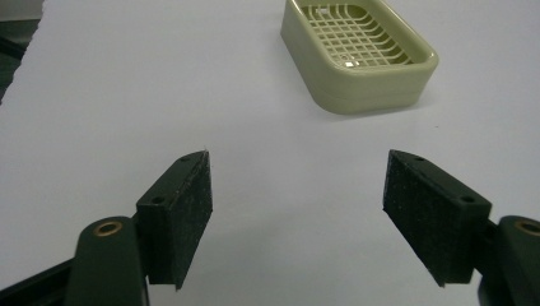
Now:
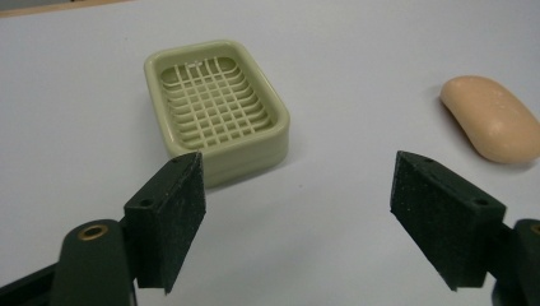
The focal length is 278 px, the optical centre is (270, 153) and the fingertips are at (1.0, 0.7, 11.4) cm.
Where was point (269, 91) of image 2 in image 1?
[411, 33]
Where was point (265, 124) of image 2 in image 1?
[403, 65]
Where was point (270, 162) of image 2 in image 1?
[407, 101]
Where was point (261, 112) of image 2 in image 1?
[399, 55]
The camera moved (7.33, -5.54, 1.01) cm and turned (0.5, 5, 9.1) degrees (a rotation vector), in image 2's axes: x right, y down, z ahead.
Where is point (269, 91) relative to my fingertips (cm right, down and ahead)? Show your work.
Same point in image 1: (411, 33)
Lens distortion: small
With the camera's turn undone = (411, 33) rotated by (-0.5, -5, -9.1) degrees = (362, 22)
Parallax in x = 362 − 269 = 93 px
Pixels from centre = 362 − 270 = 92 px
Depth = (focal length × move right − pixels from centre × move ahead) ÷ parallax = (278 × 7.33 − 92 × 1.01) ÷ 93 = (2037.74 − 92.92) ÷ 93 = 1944.82 ÷ 93 = 20.9 cm
Right of the camera = (x − centre x) × depth ÷ focal length = (269 − 270) × 20.9 ÷ 278 = -0.1 cm
Down from the camera = (y − centre y) × depth ÷ focal length = (91 − 153) × 20.9 ÷ 278 = -4.7 cm
Offset = (right, down, depth) − fingertips = (-0.1, -4.7, 20.9) − (1.0, 0.7, 11.4) = (-1.1, -5.4, 9.5) cm
Between the fingers? no
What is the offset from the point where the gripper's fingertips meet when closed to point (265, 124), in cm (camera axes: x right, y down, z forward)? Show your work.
Same point in image 1: (403, 65)
Lens distortion: small
With the camera's turn undone = (403, 65) rotated by (-0.5, -5, -9.1) degrees = (360, 53)
Parallax in x = 360 − 265 = 95 px
Pixels from centre = 360 − 270 = 90 px
Depth = (focal length × move right − pixels from centre × move ahead) ÷ parallax = (278 × 7.33 − 90 × 1.01) ÷ 95 = (2037.74 − 90.9) ÷ 95 = 1946.84 ÷ 95 = 20.5 cm
Right of the camera = (x − centre x) × depth ÷ focal length = (265 − 270) × 20.5 ÷ 278 = -0.4 cm
Down from the camera = (y − centre y) × depth ÷ focal length = (124 − 153) × 20.5 ÷ 278 = -2.1 cm
Offset = (right, down, depth) − fingertips = (-0.4, -2.1, 20.5) − (1.0, 0.7, 11.4) = (-1.4, -2.8, 9.1) cm
Between the fingers? no
